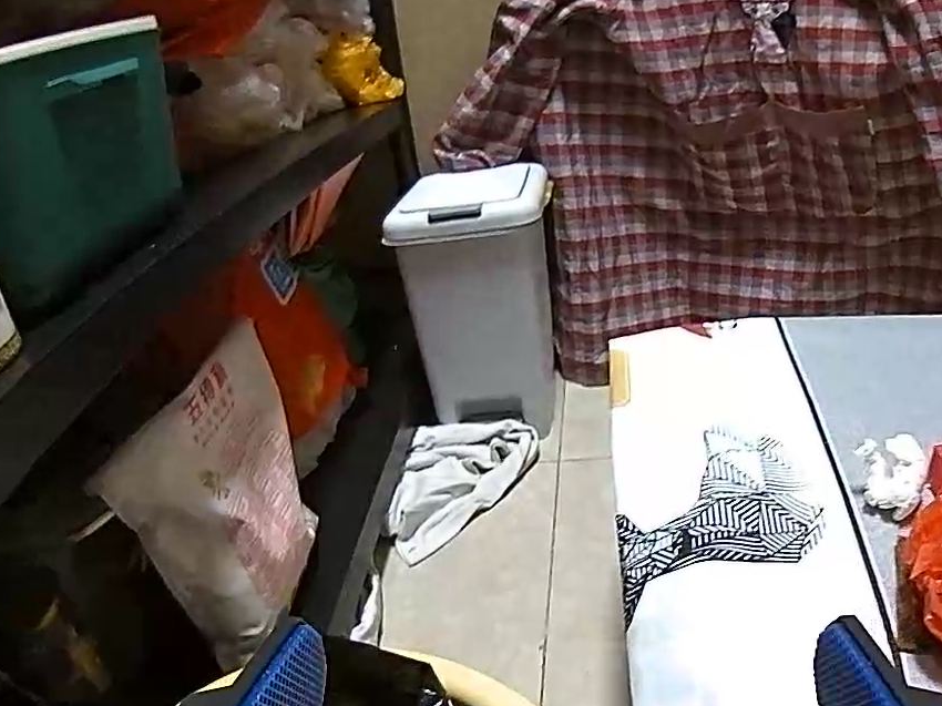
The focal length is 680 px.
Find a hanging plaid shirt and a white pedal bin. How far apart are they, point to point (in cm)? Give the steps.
Hanging plaid shirt: at (794, 104), depth ~ 79.5 cm
White pedal bin: at (478, 293), depth ~ 81.7 cm
Gap in the image plane ~ 48.6 cm
Depth gap = 81.7 - 79.5 = 2.2 cm
Straight-line distance = sqrt(gap in the image plane**2 + depth gap**2) = sqrt(48.6**2 + 2.2**2) = 48.6 cm
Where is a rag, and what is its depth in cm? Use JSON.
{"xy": [461, 481], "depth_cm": 85.8}
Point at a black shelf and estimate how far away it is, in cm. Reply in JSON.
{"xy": [129, 315], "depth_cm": 33.2}
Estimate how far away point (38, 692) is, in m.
0.38
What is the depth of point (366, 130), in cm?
73.5
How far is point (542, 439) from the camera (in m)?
0.95
